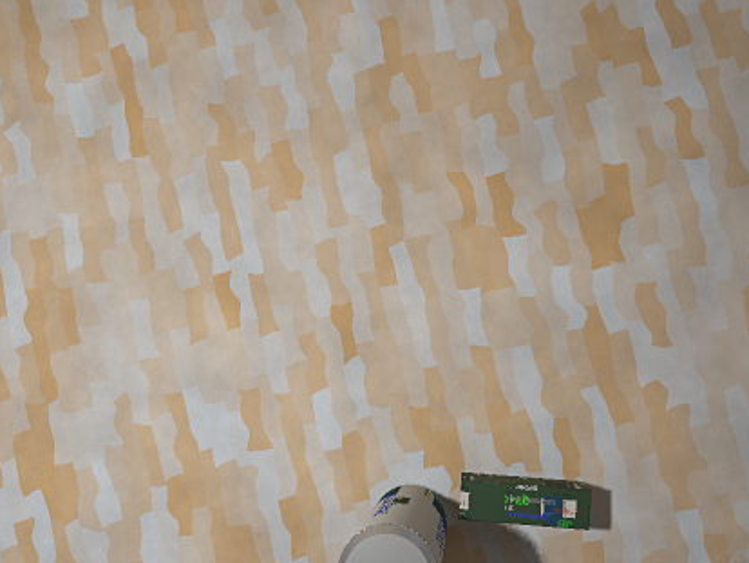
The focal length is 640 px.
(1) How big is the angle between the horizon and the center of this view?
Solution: About 78 deg.
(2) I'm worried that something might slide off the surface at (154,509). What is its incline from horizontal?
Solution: About 0 deg.
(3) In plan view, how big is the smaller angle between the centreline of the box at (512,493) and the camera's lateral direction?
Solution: About 4 deg.
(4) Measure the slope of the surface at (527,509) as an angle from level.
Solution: About 0 deg.
